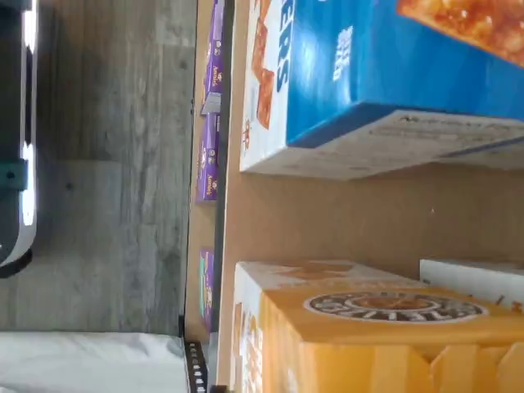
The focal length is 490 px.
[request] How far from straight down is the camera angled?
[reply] 10°
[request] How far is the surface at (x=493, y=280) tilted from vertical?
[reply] 2°
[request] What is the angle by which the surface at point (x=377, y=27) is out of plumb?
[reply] 69°
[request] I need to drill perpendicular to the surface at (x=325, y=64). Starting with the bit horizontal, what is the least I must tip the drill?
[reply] 2°
